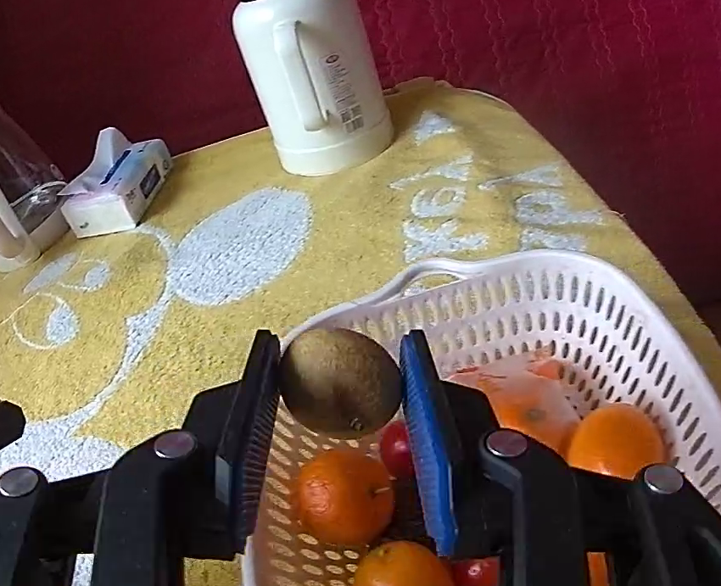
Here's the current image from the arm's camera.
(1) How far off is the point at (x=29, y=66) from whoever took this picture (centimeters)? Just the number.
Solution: 93.8
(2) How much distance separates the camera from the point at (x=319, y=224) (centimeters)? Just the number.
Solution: 42.4
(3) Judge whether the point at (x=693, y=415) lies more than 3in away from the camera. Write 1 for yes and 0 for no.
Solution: 1
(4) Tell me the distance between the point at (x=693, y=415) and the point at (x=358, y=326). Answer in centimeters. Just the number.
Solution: 14.8
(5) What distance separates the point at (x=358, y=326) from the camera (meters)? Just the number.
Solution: 0.238
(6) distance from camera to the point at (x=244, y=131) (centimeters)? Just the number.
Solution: 99.0
